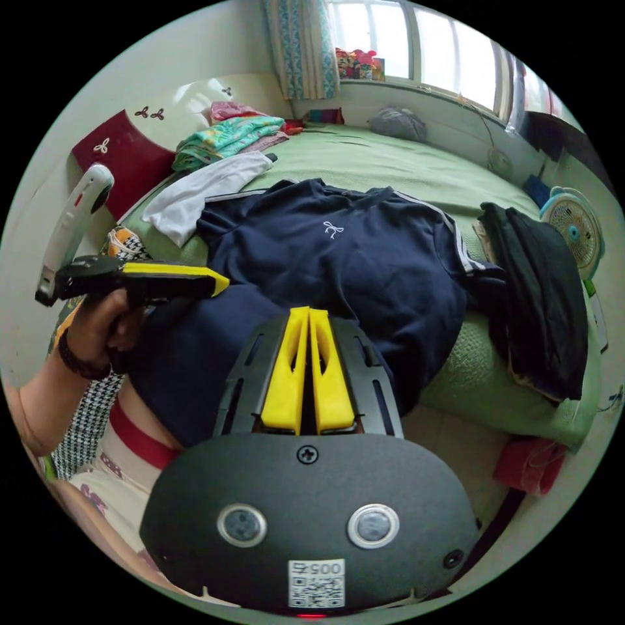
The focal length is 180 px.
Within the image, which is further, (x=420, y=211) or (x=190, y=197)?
(x=190, y=197)

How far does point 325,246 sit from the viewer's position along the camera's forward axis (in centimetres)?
27.9

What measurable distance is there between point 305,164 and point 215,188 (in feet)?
0.954

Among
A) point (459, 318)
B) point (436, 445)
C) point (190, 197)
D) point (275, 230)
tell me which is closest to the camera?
point (459, 318)

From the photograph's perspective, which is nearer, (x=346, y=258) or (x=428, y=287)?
(x=428, y=287)

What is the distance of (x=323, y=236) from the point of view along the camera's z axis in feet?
0.951

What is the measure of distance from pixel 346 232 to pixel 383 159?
1.649ft

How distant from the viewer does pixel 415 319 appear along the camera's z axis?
21.2 centimetres

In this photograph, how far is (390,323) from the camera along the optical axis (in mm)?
223

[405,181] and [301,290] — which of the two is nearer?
[301,290]

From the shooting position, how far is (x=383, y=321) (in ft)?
0.742

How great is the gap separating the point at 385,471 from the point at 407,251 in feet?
0.986

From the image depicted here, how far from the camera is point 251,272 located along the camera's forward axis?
11.54 inches

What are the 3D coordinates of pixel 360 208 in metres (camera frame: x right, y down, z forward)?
(0.090, -0.212, 0.319)

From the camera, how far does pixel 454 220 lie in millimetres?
265

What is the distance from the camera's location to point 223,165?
40.2 centimetres

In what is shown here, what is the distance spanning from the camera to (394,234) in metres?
0.289

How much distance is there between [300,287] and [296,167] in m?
0.456

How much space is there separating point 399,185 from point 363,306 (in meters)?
0.397

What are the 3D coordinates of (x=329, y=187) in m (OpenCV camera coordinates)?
(0.034, -0.302, 0.369)

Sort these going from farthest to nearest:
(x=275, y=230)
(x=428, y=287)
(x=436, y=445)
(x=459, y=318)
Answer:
1. (x=436, y=445)
2. (x=275, y=230)
3. (x=428, y=287)
4. (x=459, y=318)

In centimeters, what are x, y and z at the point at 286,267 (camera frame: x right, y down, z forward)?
(-4.6, -7.6, 27.7)

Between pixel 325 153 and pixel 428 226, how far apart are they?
546 mm
